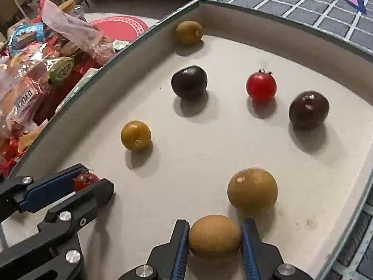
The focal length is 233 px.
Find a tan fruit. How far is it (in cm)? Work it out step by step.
Position in the image: (215, 238)
Opposite edges: (215, 214), (215, 259)
Apparent size = 259 - 214 = 45 px
Real size ≈ 2.2 cm
Distance = focal length × real size / apparent size = 233 × 2.2 / 45 = 11.4 cm
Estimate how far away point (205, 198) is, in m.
0.142
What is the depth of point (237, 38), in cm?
20.5
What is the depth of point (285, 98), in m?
0.165
